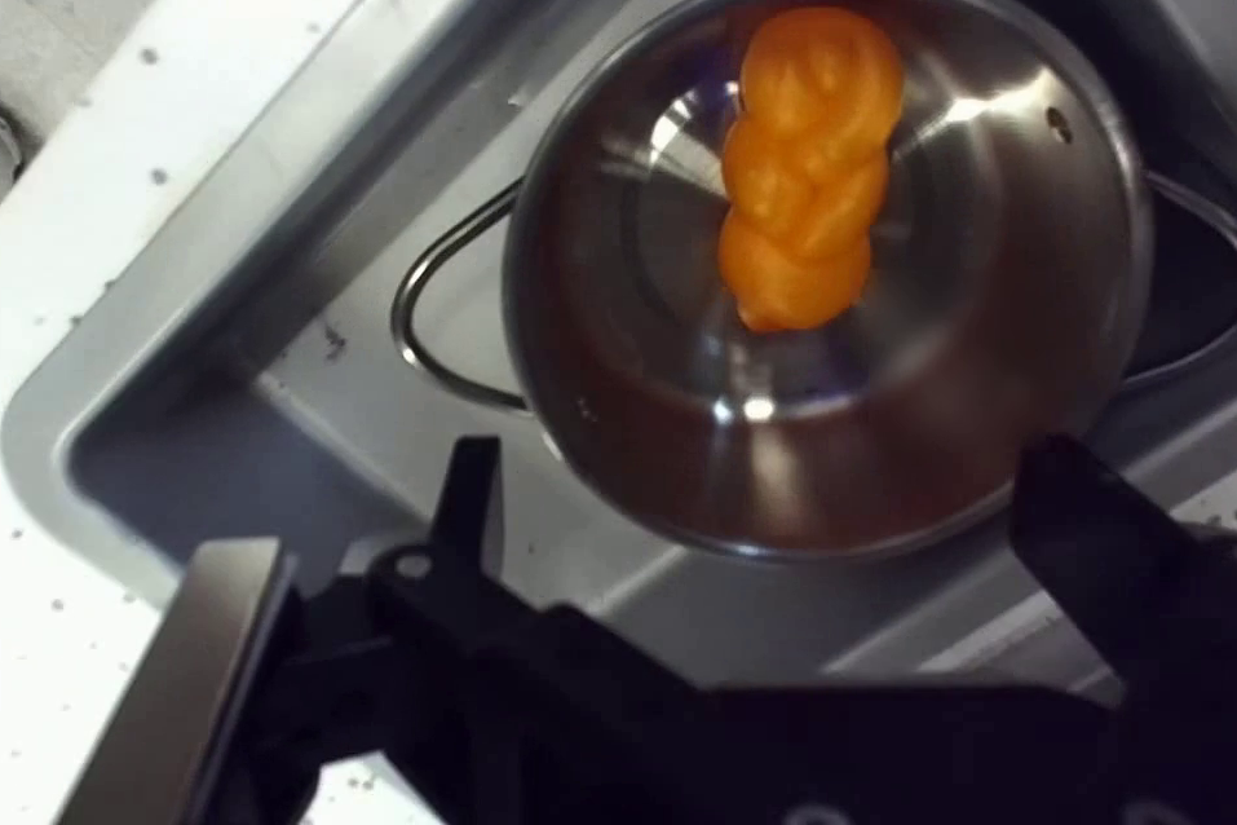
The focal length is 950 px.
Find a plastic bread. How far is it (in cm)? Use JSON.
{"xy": [808, 172], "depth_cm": 18.2}
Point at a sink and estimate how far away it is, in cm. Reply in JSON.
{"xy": [199, 449], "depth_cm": 25.0}
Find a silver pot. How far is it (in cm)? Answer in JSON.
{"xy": [976, 321], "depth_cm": 20.2}
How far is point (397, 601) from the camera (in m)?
0.107
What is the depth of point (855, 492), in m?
0.209
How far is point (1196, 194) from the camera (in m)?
0.189
